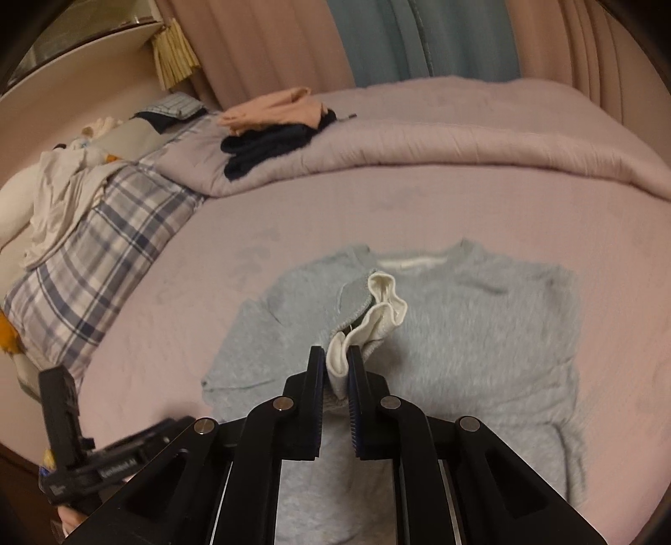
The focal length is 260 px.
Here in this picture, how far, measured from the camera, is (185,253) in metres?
0.57

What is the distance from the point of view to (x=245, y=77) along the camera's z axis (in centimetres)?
100.6

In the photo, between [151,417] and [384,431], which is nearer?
[384,431]

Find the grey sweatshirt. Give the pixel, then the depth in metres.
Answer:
[482, 336], 0.233 metres

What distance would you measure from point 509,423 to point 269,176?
2.333ft

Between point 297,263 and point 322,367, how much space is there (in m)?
0.32

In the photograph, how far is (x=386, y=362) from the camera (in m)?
0.25

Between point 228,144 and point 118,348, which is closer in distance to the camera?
point 118,348

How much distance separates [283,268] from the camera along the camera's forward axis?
1.347 feet

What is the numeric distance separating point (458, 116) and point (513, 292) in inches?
21.52

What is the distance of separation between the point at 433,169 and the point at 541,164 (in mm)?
253

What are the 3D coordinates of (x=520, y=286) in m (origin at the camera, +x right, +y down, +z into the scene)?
(0.212, -0.002, 0.242)

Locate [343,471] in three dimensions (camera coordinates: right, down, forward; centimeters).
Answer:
(0.8, 16.6, 19.3)

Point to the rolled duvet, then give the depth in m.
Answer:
(461, 147), 0.422 m

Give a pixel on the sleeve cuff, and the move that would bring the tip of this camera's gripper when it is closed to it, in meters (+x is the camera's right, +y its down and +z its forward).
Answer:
(380, 312), offset (0.021, -0.024, -0.004)

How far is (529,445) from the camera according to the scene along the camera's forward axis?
149 mm

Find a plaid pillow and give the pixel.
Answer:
(101, 247)

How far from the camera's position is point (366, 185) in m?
0.50

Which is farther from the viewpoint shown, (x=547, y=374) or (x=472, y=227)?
(x=472, y=227)

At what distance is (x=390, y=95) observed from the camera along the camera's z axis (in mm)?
760

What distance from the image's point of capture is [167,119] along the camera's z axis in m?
0.80
